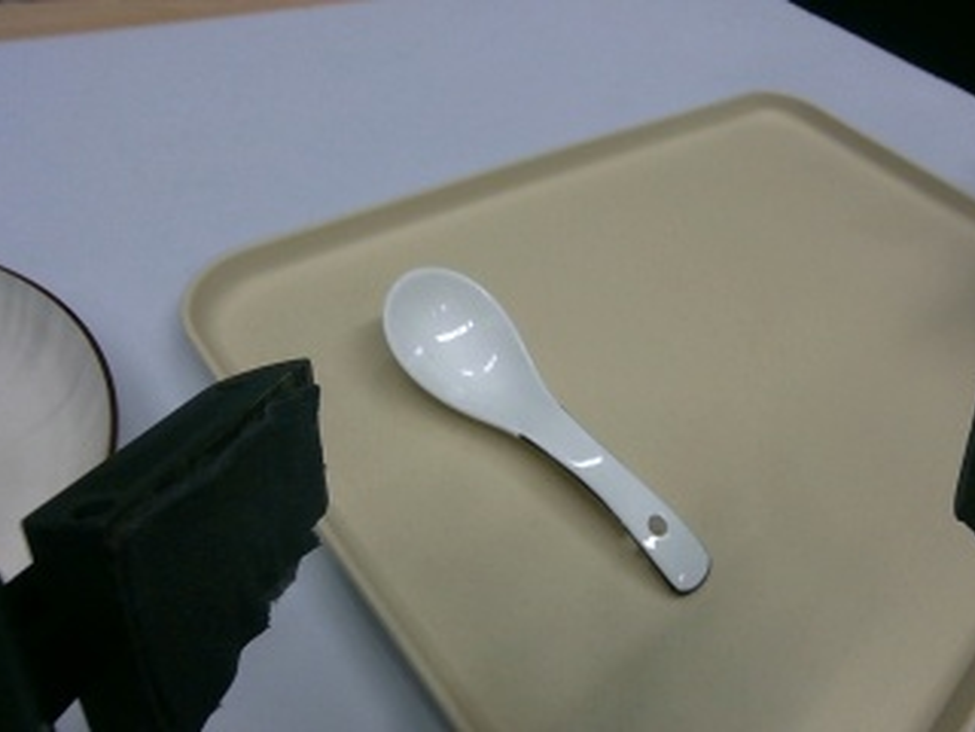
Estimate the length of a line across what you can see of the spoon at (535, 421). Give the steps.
Actual span ~ 13.8 cm
Edge pixels: (395, 281), (699, 585)
Apparent span = sqrt((699 - 395)**2 + (585 - 281)**2) = 430 px
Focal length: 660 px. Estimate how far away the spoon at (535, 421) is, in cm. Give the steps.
Depth = focal length * actual span / apparent span = 660 * 13.8 / 430 = 21.2 cm
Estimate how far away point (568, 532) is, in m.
0.199
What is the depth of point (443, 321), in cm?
22.6
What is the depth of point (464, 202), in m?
0.296
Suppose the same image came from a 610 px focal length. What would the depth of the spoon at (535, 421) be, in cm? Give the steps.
Depth = focal length * actual span / apparent span = 610 * 13.8 / 430 = 19.6 cm
